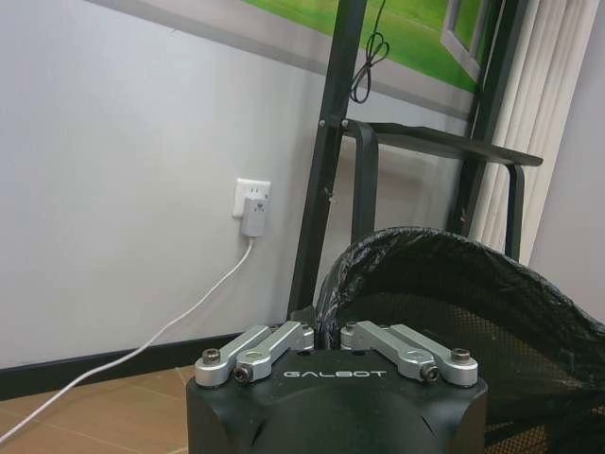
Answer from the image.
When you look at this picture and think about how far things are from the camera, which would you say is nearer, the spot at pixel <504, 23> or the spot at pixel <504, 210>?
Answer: spot at pixel <504, 23>
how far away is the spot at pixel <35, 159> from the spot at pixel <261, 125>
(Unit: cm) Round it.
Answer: 41
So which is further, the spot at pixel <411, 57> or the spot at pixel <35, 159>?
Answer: spot at pixel <411, 57>
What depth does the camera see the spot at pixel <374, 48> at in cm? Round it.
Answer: 91
